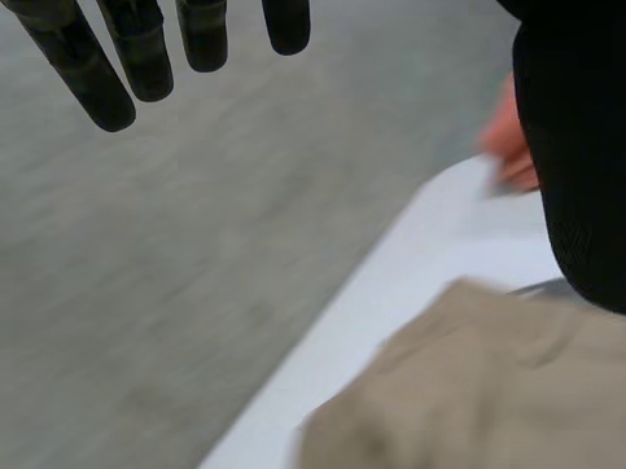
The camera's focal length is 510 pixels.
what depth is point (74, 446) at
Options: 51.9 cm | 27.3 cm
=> 51.9 cm
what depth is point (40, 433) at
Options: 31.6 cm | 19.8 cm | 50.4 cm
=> 50.4 cm
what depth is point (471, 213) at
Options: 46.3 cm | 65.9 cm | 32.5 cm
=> 65.9 cm
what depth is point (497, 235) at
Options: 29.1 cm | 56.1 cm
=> 56.1 cm
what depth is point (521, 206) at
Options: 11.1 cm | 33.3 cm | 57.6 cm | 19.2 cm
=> 57.6 cm
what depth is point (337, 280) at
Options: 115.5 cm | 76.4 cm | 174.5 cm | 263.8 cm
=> 76.4 cm
